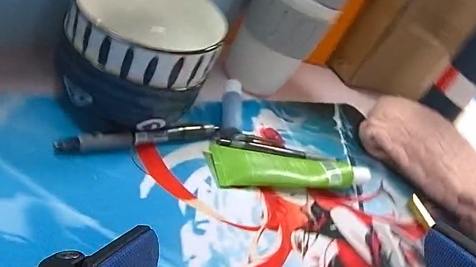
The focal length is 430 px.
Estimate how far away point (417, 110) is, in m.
0.524
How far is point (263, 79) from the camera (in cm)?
42.0
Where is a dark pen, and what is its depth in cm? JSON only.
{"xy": [132, 139], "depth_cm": 26.6}
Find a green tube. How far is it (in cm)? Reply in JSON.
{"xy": [280, 168], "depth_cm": 33.2}
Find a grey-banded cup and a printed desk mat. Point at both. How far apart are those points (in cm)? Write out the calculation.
Grey-banded cup: pixel (285, 29), depth ≈ 38.7 cm
Printed desk mat: pixel (23, 188), depth ≈ 19.6 cm
Difference across the image ≈ 18.5 cm
Depth difference = 38.7 − 19.6 = 19.1 cm
Total distance = √(difference across the image² + depth difference²) = √(18.5² + 19.1²) = 26.6 cm
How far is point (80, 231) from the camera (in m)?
0.200
